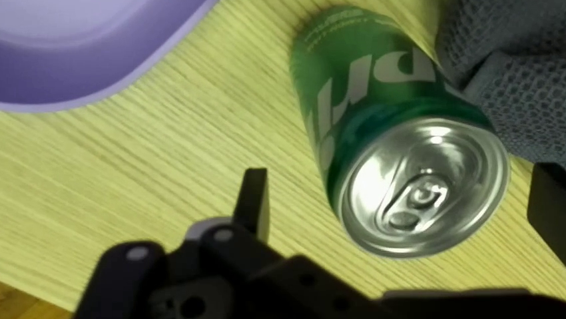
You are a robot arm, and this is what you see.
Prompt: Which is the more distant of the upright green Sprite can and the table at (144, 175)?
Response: The table.

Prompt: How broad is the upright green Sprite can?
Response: 5.1cm.

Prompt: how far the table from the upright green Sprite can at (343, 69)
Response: 13.2cm.

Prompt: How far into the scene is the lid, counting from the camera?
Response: 15.7cm.

